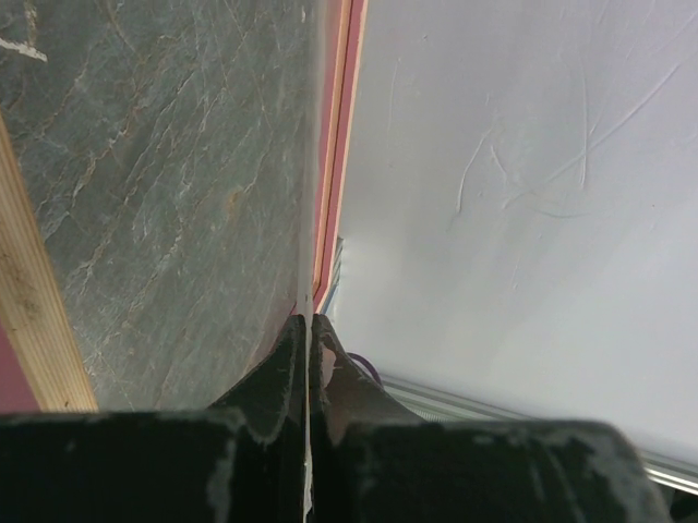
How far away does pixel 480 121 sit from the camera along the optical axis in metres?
0.490

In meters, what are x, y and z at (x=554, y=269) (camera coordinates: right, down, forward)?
(0.247, 0.010, 0.588)

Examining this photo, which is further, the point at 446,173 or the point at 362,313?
the point at 362,313

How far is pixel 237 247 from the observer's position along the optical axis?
0.263 m

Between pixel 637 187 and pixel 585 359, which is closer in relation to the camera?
pixel 637 187

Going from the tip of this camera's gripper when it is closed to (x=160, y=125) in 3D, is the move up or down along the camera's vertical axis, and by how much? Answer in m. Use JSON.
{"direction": "up", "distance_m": 0.067}

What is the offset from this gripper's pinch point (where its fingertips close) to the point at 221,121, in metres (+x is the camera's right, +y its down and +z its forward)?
(-0.044, -0.082, 0.058)

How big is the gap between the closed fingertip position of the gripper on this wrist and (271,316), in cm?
23.2

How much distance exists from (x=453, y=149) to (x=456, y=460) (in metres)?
0.514

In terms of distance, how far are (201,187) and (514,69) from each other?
0.361 m

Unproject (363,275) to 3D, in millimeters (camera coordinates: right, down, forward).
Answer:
(19, 20, 679)

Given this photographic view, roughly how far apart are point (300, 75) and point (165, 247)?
0.166 metres

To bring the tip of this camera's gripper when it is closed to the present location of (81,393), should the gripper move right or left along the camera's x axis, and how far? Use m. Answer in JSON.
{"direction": "left", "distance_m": 0.057}

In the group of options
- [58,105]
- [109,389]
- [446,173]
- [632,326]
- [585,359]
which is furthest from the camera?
[585,359]

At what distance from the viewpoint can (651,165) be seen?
1.572ft

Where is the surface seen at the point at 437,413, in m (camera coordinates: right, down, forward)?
(0.144, 0.250, 0.783)

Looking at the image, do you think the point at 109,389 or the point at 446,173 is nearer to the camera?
the point at 109,389

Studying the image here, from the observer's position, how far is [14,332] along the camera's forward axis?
0.298ft

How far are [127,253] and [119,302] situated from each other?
0.018m

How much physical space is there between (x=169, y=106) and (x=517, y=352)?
2.120 ft

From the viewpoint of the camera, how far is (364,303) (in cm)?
71.7

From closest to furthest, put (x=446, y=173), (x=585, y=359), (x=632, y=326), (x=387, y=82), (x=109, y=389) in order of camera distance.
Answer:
(x=109, y=389) < (x=387, y=82) < (x=446, y=173) < (x=632, y=326) < (x=585, y=359)

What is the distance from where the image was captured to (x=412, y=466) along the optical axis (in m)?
0.032

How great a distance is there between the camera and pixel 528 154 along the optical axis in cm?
50.1

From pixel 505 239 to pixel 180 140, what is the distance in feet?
1.552

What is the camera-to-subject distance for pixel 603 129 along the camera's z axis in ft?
1.531

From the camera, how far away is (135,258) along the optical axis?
0.165 meters
